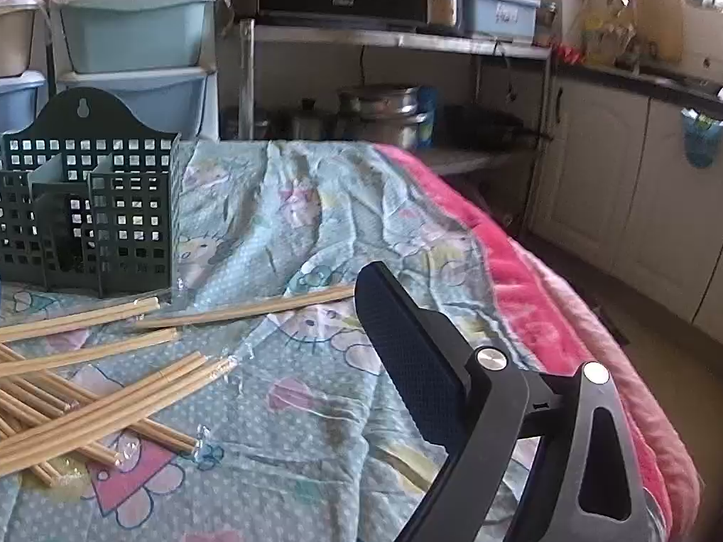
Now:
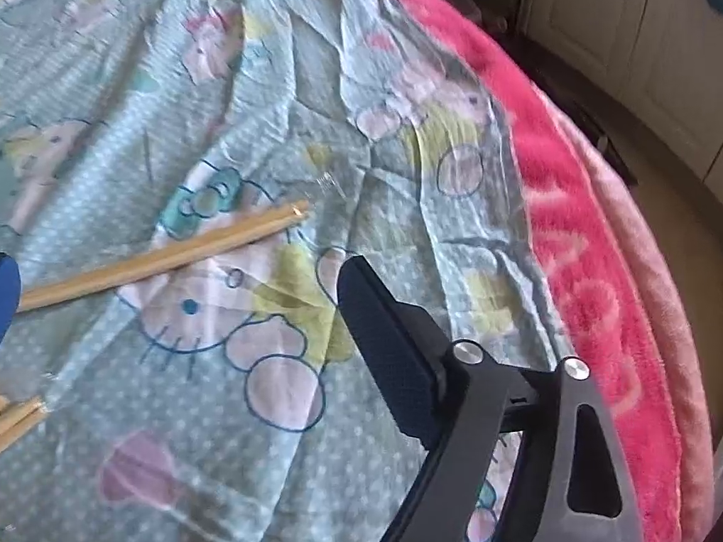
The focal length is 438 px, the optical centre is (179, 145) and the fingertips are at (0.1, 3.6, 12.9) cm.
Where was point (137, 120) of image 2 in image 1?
[261, 241]
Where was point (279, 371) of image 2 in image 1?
[361, 350]
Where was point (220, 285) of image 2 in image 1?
[324, 316]
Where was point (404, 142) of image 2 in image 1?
[421, 257]
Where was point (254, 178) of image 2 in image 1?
[339, 270]
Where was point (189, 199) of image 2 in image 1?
[303, 278]
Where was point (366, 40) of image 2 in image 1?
[399, 212]
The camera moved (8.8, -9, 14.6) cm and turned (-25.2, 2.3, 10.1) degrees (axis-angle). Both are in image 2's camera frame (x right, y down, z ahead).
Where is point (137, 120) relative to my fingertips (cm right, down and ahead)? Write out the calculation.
Same point in image 1: (261, 241)
Lens distortion: small
Corrected for the turn = (261, 241) rotated by (25.2, -2.3, -10.1) degrees = (242, 32)
Parallax in x = 242 − 137 = 105 px
Pixels from centre = 242 − 179 = 63 px
Depth = (focal length × move right − pixels from centre × move ahead) ÷ parallax = (438 × 8.8 − 63 × 14.6) ÷ 105 = (3854.4 − 919.8) ÷ 105 = 2934.6 ÷ 105 = 27.9 cm
Right of the camera = (x − centre x) × depth ÷ focal length = (137 − 179) × 27.9 ÷ 438 = -2.7 cm
Down from the camera = (y − centre y) × depth ÷ focal length = (120 − 145) × 27.9 ÷ 438 = -1.6 cm
From the fingertips = (right, down, depth) − fingertips = (-2.7, -1.6, 27.9) − (0.1, 3.6, 12.9) = (-2.8, -5.2, 15.0) cm
Between the fingers? no
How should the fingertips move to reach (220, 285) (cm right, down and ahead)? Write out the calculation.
Same point in image 1: (324, 316)
Lens distortion: too large to triangulate
Depth by eye ≈ 17.9 cm
Right of the camera ≈ 1.8 cm
Down from the camera ≈ 6.0 cm
From the fingertips = (right, down, depth) − fingertips = (1.8, 6.0, 17.9) − (0.1, 3.6, 12.9) = (1.7, 2.4, 5.0) cm
Between the fingers? no
